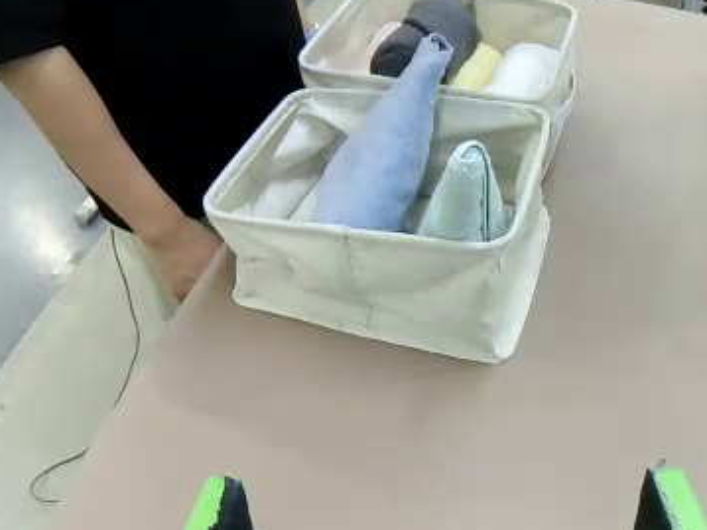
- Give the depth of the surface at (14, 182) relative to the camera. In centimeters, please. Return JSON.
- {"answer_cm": 247.3}
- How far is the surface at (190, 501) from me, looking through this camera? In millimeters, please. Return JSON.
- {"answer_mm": 551}
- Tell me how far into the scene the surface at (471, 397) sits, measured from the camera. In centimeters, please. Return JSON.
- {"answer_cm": 59.7}
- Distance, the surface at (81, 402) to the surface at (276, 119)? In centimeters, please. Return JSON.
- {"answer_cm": 128.6}
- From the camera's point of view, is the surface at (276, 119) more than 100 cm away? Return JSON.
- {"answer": false}
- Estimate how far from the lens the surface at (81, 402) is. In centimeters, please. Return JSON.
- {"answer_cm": 173.5}
